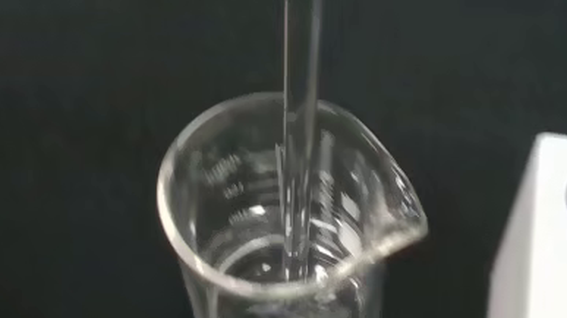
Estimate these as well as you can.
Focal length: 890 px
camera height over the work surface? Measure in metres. It's 0.307 m up.
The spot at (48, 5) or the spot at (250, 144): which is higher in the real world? The spot at (250, 144) is higher.
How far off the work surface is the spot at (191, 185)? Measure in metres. It's 0.077 m up.
